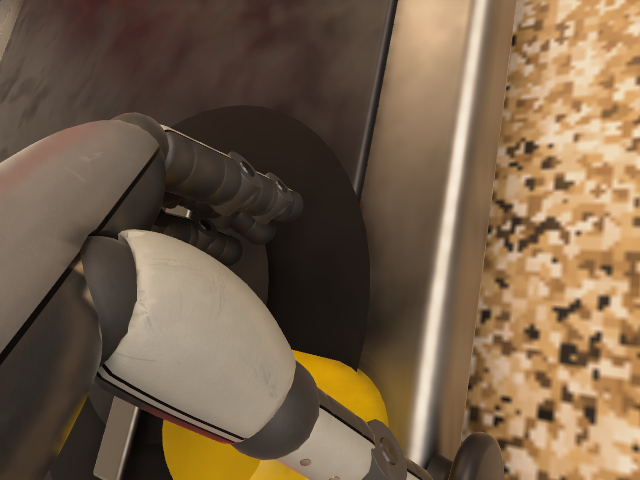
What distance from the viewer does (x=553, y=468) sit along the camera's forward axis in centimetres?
16.7

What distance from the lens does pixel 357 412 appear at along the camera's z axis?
0.501 ft

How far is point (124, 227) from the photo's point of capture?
8.4 cm

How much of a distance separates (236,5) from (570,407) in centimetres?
23.6

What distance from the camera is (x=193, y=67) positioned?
27.8cm

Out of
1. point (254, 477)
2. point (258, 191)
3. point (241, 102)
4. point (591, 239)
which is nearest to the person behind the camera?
point (254, 477)

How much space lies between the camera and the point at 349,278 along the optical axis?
184mm

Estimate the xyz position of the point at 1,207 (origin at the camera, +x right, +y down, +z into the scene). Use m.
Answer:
(-0.041, -0.004, 0.069)

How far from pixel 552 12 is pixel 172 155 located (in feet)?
0.571

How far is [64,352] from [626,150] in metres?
0.187

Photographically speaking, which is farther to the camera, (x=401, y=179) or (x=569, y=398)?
(x=401, y=179)

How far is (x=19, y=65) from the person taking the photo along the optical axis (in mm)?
405

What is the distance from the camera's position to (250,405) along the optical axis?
85 millimetres

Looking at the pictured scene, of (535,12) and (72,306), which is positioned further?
(535,12)

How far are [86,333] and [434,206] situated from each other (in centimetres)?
13.5

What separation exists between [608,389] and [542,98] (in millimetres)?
109

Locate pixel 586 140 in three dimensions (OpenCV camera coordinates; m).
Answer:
(0.096, -0.036, 0.192)

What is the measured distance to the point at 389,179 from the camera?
0.194m

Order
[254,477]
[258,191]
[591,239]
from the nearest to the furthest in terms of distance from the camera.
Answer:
1. [254,477]
2. [258,191]
3. [591,239]

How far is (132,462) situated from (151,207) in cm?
15.7

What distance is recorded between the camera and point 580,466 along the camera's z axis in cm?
16.3

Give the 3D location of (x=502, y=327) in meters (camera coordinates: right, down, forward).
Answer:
(0.064, 0.031, 0.188)

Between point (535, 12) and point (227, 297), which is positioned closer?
point (227, 297)
